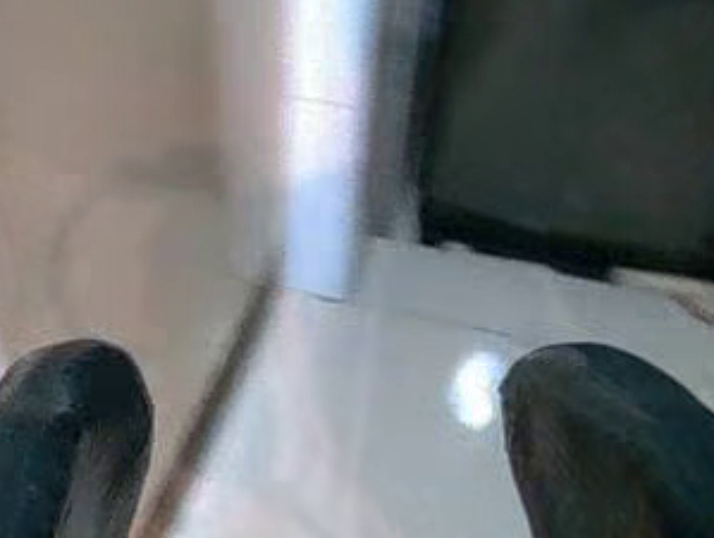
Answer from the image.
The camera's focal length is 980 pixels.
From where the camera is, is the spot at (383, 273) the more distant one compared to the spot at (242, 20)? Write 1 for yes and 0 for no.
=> 1
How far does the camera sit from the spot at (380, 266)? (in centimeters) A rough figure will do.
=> 107
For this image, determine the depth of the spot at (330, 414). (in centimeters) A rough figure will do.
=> 95
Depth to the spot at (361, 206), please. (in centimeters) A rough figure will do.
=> 113
